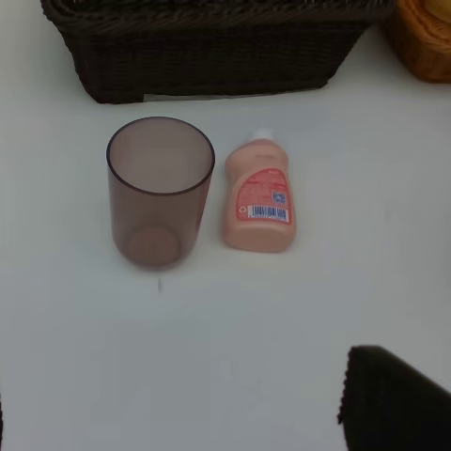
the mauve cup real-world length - 4.3 inches
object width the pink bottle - 1.8 inches
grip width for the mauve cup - 2.4 inches
